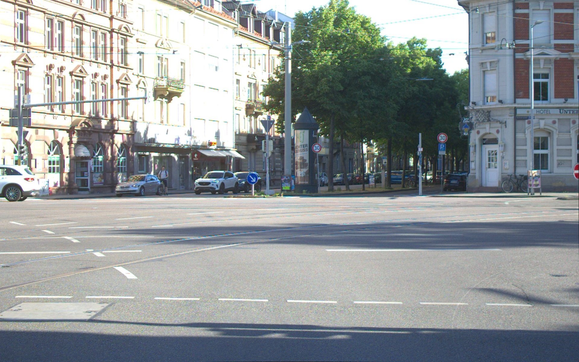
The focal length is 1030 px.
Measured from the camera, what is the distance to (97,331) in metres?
8.70

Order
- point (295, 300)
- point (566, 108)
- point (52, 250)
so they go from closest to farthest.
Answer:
point (295, 300) < point (52, 250) < point (566, 108)

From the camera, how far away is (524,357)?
819 cm

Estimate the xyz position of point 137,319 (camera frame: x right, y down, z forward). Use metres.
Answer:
(-1.37, 1.30, 9.48)

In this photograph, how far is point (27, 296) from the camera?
1094cm

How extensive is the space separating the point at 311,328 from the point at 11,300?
11.1 feet

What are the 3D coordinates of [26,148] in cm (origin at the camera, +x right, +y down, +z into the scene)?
(-1556, -171, 6155)

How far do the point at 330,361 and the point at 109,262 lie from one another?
290 inches

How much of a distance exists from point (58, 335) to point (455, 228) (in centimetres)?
1492

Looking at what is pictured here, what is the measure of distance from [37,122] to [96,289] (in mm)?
48448

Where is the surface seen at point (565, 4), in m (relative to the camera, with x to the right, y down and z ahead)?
(15.48, -9.54, 57.49)

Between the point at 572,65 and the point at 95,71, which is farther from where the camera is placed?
the point at 95,71

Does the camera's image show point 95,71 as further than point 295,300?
Yes

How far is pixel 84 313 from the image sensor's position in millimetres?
9892

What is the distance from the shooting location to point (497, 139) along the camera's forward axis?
5913 centimetres

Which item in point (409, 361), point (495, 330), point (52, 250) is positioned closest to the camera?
point (409, 361)

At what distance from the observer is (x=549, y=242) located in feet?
62.0

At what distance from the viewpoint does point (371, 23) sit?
7035 centimetres

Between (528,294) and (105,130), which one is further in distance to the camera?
(105,130)

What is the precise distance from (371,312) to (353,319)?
0.46 m

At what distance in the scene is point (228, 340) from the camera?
8.56m

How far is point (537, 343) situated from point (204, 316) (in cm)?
308

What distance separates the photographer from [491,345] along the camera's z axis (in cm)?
858
